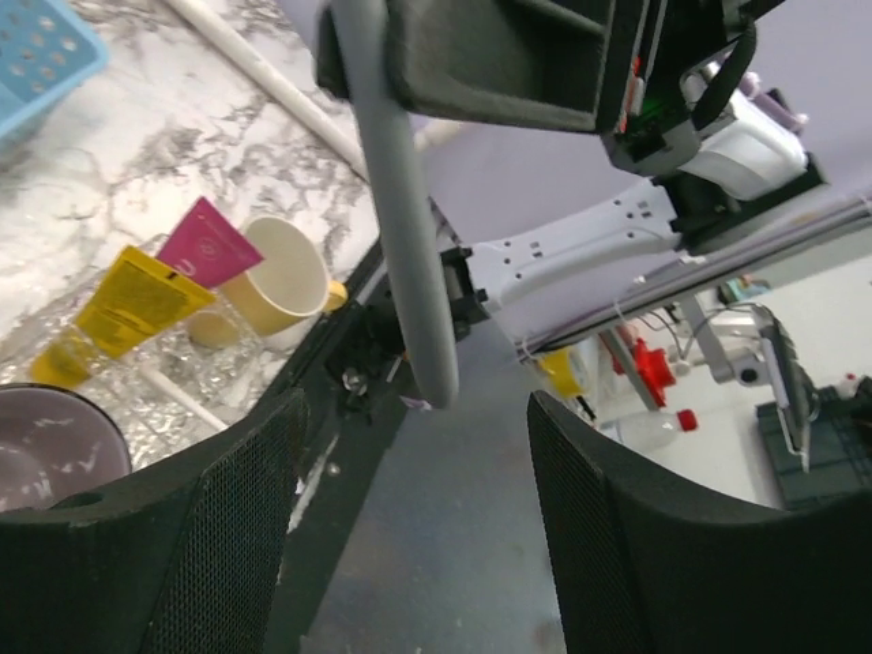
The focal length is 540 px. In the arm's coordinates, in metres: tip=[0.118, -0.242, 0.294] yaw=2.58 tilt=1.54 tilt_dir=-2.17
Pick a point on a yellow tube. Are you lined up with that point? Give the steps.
Yellow tube: at (141, 299)
Where the gripper would land if lowered straight down: (416, 401)
Gap right in the picture ≈ -0.036 m
Gap up in the picture ≈ 0.097 m
Picture right, in the arm's axes = (cos(yaw), sin(yaw)) = (cos(2.58), sin(2.58)) = (-0.846, 0.533)
Picture up, in the arm's axes = (-sin(yaw), cos(yaw)) = (-0.533, -0.846)
Move = gap right × picture right + gap up × picture up = -0.036 × (-0.846, 0.533) + 0.097 × (-0.533, -0.846) = (-0.021, -0.101) m
New position = tip + move = (0.118, -0.242) + (-0.021, -0.101) = (0.097, -0.343) m
Distance to move = √((-0.021)² + (-0.101)²) = 0.103 m
Lined up (within 0.02 m)? 0.103 ≥ 0.02, so no
